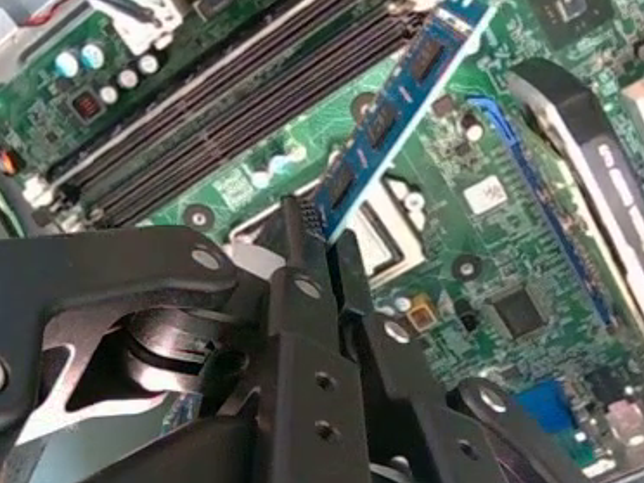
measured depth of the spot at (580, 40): 9.5 inches.
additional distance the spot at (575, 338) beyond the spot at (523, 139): 2.7 inches.
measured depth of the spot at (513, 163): 10.2 inches.
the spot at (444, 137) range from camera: 10.1 inches.
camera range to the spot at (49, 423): 3.6 inches.
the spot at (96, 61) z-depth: 9.1 inches.
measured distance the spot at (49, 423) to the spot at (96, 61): 6.6 inches.
